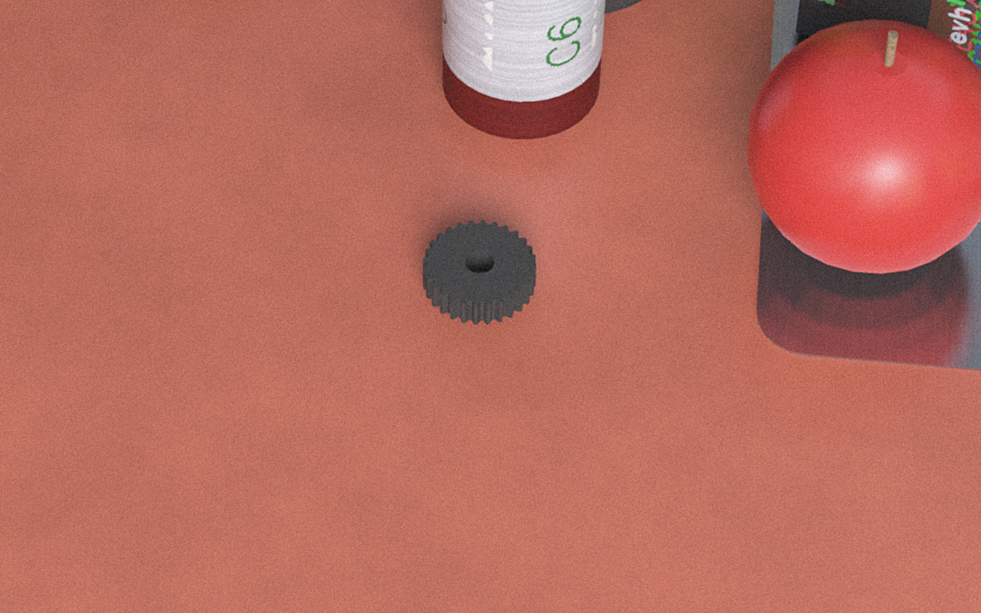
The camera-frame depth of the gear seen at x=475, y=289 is 0.82 m.
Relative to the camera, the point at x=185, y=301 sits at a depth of 0.83 m.
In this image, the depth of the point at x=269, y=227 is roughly 0.84 m.
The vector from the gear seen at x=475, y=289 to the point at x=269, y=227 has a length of 0.06 m.
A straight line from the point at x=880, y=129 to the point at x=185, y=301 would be 0.18 m long.
